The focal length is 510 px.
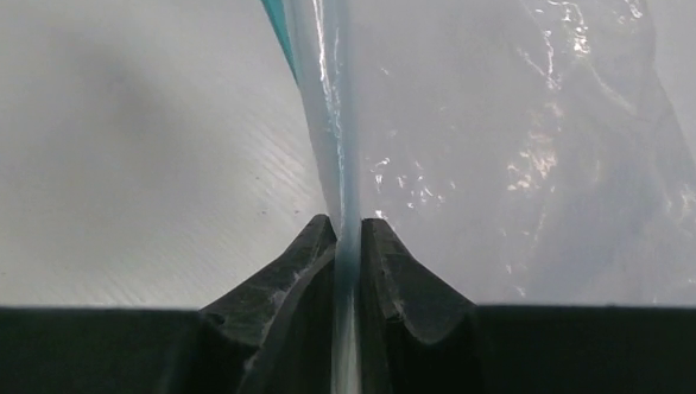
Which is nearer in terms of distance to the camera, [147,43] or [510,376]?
[510,376]

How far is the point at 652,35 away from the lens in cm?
30.2

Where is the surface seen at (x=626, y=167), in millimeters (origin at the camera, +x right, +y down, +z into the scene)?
(158, -17, 286)

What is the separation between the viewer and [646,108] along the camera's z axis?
291 mm

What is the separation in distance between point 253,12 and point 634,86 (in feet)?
0.754

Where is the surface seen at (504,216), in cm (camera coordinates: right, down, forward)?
(8.5, 1.0, 27.7)

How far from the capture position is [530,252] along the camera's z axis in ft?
0.897

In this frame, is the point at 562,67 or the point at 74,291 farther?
the point at 562,67

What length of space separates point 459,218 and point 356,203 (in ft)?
0.181

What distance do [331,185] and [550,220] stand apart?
0.395 feet

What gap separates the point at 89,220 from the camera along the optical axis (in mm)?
271

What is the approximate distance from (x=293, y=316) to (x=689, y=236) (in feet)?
0.908

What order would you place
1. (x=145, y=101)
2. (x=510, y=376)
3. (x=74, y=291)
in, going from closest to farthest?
(x=510, y=376) → (x=74, y=291) → (x=145, y=101)

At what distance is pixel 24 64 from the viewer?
0.952ft

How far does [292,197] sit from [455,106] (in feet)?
0.344

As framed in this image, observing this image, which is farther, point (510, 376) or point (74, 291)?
point (74, 291)

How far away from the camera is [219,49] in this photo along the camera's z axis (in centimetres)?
29.5

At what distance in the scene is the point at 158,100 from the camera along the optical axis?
0.287 meters

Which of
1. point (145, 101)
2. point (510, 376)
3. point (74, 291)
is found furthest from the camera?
point (145, 101)

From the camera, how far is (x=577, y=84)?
294 mm

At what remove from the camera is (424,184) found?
27.7 cm

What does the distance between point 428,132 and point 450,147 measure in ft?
0.050

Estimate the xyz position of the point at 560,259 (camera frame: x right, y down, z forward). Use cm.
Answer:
(11.4, 3.3, 27.4)
